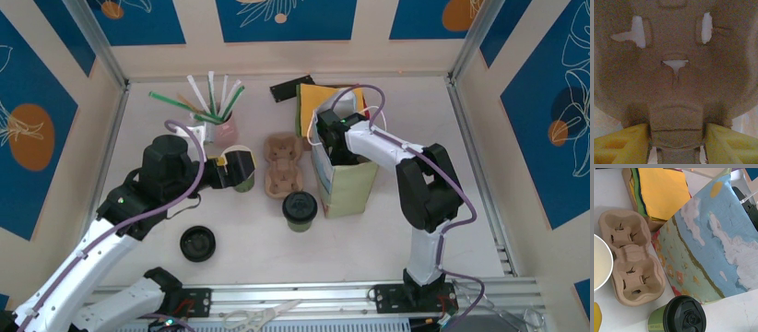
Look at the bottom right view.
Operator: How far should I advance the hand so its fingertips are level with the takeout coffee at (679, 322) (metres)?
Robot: 0.121
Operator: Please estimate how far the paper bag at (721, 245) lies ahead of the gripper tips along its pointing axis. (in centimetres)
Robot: 18.9
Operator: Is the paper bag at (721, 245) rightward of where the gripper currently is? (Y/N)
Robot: Y
